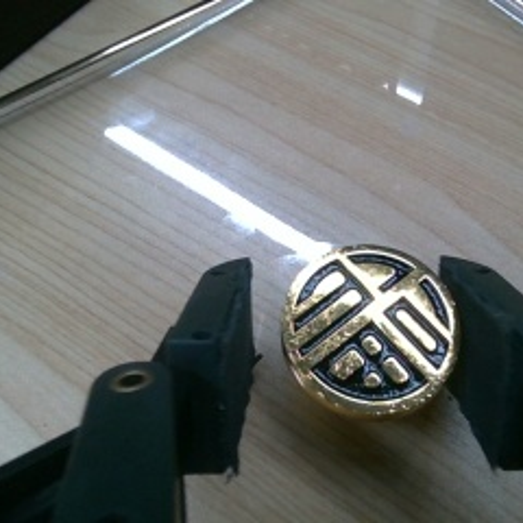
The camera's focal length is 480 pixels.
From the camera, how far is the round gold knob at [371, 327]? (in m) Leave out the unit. 0.083
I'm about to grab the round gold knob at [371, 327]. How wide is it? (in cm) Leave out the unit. 3.0
